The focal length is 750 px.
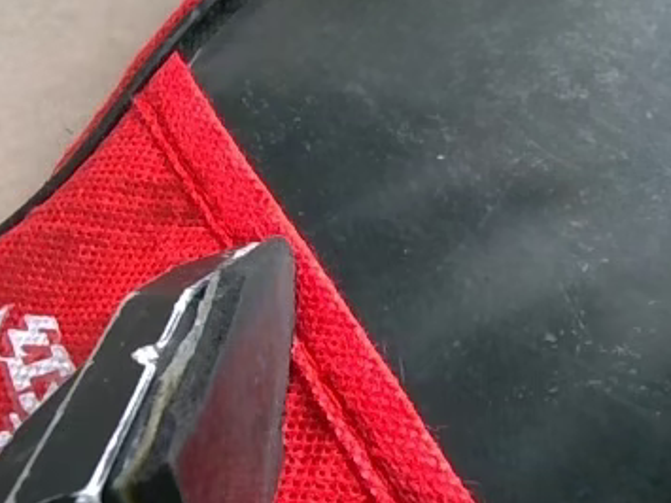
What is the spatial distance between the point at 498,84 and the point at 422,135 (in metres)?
0.015

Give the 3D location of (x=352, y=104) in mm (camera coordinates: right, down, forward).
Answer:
(3, -22, 112)

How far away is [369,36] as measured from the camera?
116 mm

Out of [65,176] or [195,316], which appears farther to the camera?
[65,176]

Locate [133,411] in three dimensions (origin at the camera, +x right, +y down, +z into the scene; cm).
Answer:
(-1.6, 1.3, 6.5)

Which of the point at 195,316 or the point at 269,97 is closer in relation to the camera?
the point at 195,316

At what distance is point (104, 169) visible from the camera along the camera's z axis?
0.118m

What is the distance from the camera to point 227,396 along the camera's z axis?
74mm

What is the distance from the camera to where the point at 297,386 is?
0.104 m

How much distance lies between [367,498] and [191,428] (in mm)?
39

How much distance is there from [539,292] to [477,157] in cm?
2.2

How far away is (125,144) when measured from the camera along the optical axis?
0.395 feet

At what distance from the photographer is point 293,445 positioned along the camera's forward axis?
0.102m

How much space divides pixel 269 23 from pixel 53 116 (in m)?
0.041

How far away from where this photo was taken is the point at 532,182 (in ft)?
0.347

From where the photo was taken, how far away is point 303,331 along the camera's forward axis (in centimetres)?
10.4

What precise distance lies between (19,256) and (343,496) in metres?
0.058

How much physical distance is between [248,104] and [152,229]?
2.4 centimetres

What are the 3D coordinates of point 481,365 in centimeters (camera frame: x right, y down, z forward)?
(1.9, 1.5, 9.6)

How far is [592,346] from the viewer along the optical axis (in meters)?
0.097
